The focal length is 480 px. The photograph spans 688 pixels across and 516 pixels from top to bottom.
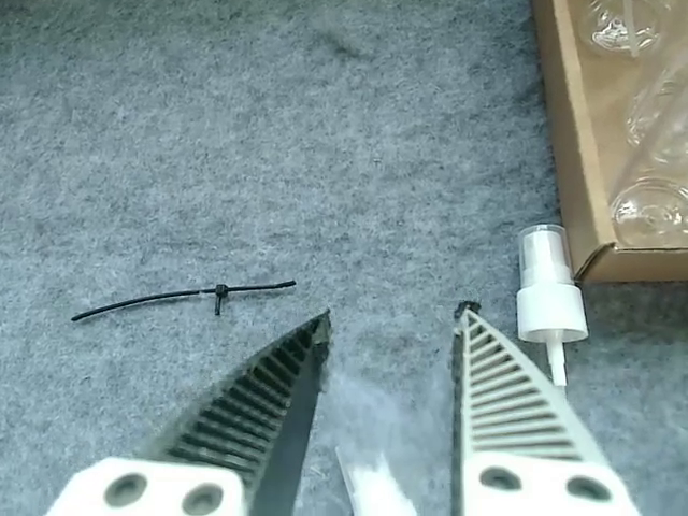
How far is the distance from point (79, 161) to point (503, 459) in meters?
0.265

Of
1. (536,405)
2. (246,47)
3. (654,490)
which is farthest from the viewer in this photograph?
(246,47)

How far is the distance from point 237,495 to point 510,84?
210mm

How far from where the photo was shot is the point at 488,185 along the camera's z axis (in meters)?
0.210

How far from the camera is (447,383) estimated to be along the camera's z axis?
7.36 inches

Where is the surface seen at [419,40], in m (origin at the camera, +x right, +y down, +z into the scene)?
(0.038, -0.108, 0.242)

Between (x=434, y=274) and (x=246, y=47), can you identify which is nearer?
(x=434, y=274)

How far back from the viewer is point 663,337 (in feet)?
0.579

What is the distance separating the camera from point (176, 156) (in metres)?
0.251

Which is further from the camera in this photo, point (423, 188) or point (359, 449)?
point (423, 188)

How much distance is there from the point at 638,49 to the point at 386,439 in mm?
198

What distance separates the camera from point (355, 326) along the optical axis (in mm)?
202

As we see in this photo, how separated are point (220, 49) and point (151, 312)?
148 mm

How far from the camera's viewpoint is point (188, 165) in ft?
0.814

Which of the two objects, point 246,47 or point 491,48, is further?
point 246,47

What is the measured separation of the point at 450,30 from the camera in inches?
9.44

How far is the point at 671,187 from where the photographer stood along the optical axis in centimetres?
19.1

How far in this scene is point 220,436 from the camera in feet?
0.299

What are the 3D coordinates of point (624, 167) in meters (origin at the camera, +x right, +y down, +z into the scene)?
(0.114, -0.036, 0.197)

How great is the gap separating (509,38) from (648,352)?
152 mm

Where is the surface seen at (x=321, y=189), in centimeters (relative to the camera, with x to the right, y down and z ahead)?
(-1.0, -3.1, 22.7)

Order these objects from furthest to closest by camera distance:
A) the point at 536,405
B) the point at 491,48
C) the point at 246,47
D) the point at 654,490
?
the point at 246,47 > the point at 491,48 > the point at 654,490 > the point at 536,405

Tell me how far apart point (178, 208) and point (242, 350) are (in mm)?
81
